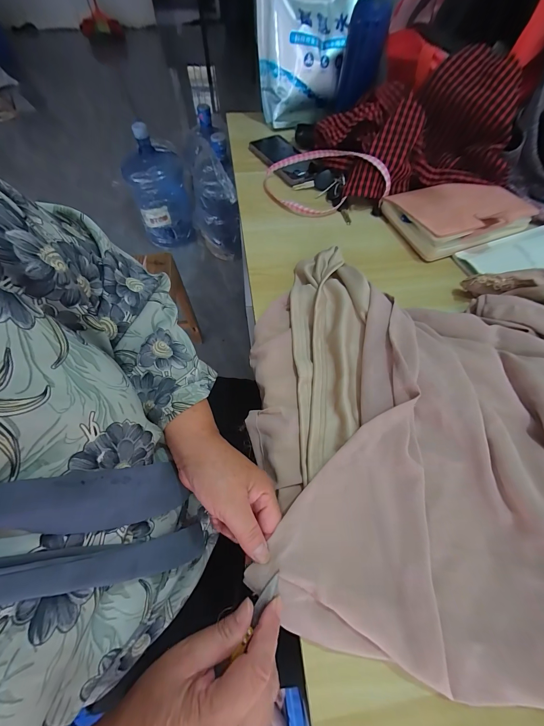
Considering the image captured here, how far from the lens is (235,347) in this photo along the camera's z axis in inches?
47.04

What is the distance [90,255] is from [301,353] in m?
0.24

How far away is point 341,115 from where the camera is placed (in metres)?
0.52

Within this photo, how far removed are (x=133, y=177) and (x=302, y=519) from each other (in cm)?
138.8

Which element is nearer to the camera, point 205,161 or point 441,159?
point 441,159

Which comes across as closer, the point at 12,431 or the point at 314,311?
the point at 12,431

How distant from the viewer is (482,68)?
45.0 cm

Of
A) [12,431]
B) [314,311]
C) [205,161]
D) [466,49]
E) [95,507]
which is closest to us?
[12,431]

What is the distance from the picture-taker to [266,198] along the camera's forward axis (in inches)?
20.46

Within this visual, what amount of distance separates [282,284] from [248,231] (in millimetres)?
141

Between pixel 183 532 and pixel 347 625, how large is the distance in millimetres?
157

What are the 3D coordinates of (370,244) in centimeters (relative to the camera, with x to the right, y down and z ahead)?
(16.8, -20.1, 47.6)

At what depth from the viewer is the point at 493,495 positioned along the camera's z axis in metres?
0.28

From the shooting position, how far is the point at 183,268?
147.2 centimetres

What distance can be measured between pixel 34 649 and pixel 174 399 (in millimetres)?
166

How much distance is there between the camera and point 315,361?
356 millimetres

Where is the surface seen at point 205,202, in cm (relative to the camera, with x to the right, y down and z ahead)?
(-28.1, -67.4, 117.6)

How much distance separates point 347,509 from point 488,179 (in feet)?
1.97

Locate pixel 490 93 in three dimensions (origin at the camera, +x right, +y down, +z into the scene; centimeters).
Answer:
(34.9, -43.0, 44.6)

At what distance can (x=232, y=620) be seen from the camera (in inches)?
8.32

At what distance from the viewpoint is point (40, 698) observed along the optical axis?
5.88 inches

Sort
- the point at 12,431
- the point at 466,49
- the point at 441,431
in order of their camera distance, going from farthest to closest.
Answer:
the point at 466,49 → the point at 441,431 → the point at 12,431

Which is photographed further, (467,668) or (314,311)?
(314,311)
